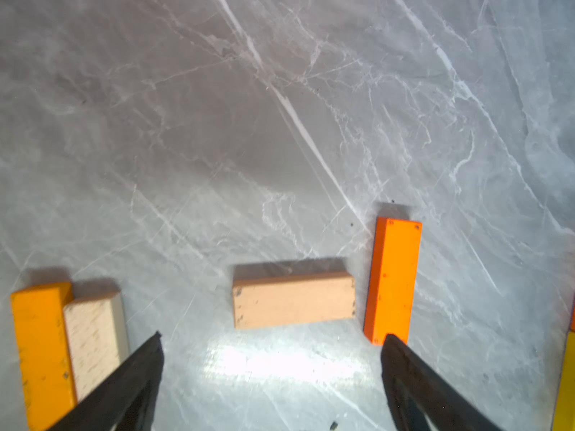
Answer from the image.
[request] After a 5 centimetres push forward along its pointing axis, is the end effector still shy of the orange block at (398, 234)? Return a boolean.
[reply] True
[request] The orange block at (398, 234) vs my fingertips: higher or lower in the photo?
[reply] Higher
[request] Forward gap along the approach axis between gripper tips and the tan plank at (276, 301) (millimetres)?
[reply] 63 millimetres
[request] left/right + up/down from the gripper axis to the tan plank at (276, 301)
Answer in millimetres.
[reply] Right 1 millimetre, down 42 millimetres
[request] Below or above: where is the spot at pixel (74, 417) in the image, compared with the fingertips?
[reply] Below
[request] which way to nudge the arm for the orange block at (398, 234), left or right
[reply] Right
